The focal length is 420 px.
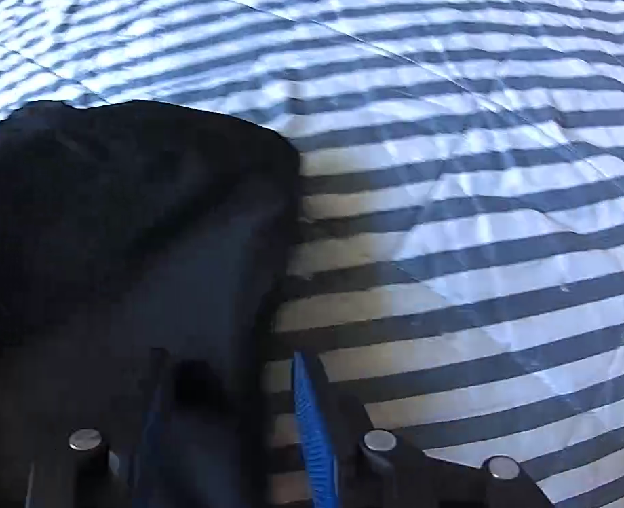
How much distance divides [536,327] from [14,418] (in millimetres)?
211

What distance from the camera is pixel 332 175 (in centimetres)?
17.2

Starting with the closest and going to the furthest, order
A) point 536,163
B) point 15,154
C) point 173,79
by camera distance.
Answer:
1. point 15,154
2. point 536,163
3. point 173,79

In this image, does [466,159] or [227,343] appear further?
[466,159]

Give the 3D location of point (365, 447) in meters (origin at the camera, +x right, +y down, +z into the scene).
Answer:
(0.012, 0.038, 0.078)

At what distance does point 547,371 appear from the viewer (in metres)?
0.140

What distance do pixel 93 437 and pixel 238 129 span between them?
116 mm

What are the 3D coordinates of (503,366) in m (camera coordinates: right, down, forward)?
(0.074, 0.041, 0.142)

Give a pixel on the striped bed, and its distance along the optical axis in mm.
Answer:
(501, 121), 175 mm

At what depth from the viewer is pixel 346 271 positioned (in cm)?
15.8

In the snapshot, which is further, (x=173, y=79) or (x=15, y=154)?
(x=173, y=79)

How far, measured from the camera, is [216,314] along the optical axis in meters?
0.129

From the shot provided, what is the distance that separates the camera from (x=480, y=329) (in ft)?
0.484

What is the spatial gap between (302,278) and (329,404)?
2.80 inches

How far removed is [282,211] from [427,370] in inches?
3.03

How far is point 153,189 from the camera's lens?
0.137 metres

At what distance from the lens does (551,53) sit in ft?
0.615

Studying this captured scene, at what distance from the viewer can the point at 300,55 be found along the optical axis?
7.71 inches
